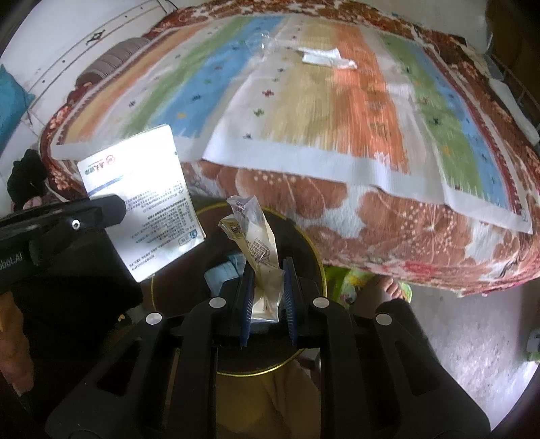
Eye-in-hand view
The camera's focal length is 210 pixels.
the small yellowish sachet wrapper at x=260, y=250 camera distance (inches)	4.5
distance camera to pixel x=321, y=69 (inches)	13.7
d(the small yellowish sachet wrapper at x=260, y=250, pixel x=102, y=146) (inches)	17.5
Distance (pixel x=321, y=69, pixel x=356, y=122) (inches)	7.3
